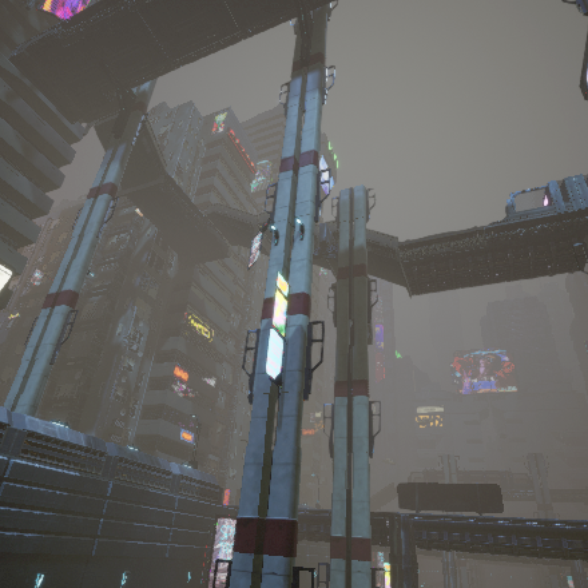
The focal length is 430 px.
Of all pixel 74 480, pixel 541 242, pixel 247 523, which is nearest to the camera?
pixel 247 523

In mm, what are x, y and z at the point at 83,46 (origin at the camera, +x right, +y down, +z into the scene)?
(-15786, -18414, 32944)

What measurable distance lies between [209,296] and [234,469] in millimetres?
24031

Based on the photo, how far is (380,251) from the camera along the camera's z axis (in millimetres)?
33633

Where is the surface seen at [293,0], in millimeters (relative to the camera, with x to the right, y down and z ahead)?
(-92, -19296, 29487)

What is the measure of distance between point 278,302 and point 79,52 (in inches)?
1143

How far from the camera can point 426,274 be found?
3228 centimetres

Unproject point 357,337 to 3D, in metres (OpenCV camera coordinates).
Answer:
(4.24, 3.01, 28.76)

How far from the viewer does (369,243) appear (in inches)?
1336

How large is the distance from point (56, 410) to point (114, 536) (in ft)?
62.4

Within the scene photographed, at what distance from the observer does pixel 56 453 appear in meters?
20.6

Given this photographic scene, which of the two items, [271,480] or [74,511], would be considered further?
[74,511]

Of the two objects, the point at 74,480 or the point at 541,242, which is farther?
the point at 541,242

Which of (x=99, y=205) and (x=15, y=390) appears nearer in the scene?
(x=15, y=390)

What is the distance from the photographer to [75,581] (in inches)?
789

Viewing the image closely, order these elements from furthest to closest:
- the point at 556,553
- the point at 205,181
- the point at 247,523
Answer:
the point at 205,181 > the point at 556,553 > the point at 247,523

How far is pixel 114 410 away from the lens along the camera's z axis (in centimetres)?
3767

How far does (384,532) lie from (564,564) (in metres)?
33.1

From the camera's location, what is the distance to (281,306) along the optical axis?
58.1 ft

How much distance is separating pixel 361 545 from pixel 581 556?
13624 millimetres

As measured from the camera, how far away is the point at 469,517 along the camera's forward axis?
2758 centimetres

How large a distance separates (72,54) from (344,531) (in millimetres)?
38398

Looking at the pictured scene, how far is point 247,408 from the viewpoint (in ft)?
205
